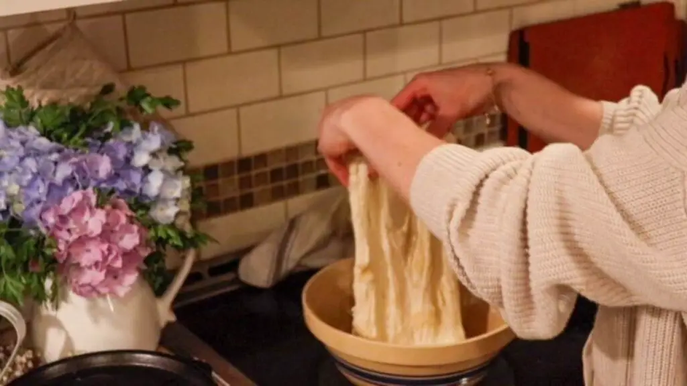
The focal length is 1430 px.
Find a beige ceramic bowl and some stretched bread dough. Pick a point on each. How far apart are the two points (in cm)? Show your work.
Beige ceramic bowl: at (398, 358), depth ≈ 178.0 cm
Stretched bread dough: at (399, 271), depth ≈ 193.3 cm
Offset in the image plane ≈ 10.0 cm
Depth offset = 193.3 - 178.0 = 15.3 cm
Straight-line distance = √(offset in the image plane² + depth offset²) = √(10.0² + 15.3²) = 18.3 cm
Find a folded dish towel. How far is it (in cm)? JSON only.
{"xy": [303, 242], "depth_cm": 217.2}
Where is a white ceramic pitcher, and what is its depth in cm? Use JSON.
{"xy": [106, 320], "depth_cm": 180.3}
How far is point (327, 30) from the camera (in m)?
2.177
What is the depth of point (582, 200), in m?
1.501
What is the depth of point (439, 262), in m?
1.951
